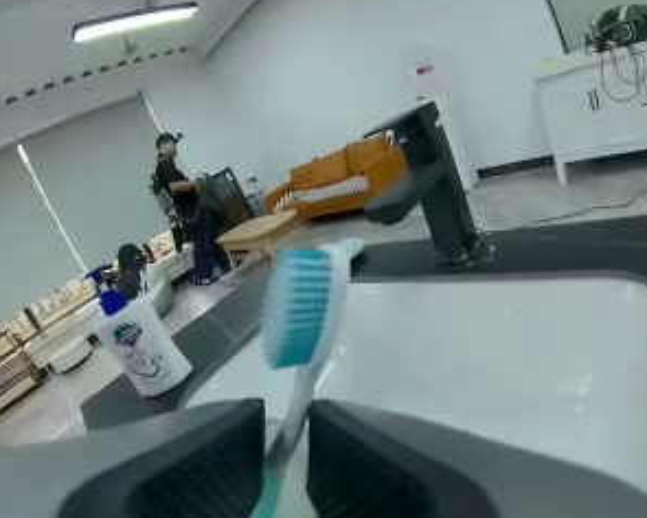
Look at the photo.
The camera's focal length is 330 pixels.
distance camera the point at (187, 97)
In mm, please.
4137 millimeters.
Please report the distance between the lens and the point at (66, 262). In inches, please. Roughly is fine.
131 inches.
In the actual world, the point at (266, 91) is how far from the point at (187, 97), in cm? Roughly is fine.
126 centimeters.
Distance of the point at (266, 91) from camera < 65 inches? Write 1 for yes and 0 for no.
0
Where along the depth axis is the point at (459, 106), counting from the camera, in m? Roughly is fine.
2.71 meters.
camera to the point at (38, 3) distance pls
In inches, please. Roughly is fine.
56 inches.
